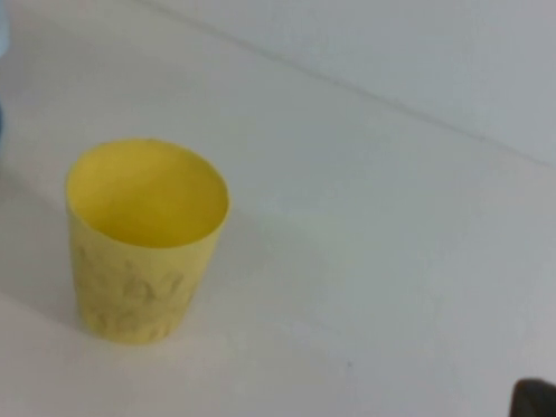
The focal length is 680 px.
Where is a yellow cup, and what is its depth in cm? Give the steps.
Location: (149, 205)
Edges: (147, 140), (147, 342)
Apparent size = 342 - 140 = 202 px
Physical size: about 10.4 cm
Depth = focal length * physical size / apparent size = 680 * 10.4 / 202 = 35.0 cm
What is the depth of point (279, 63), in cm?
59.4
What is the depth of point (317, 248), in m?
0.44
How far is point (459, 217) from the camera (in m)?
0.50
